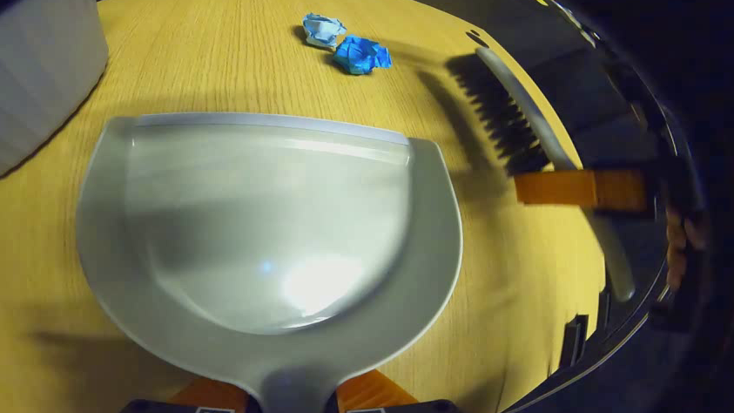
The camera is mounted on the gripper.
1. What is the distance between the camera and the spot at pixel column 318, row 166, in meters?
about 0.156 m
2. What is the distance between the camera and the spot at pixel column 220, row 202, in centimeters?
about 13.0 cm
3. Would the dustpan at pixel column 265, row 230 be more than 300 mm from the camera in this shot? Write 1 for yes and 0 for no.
0
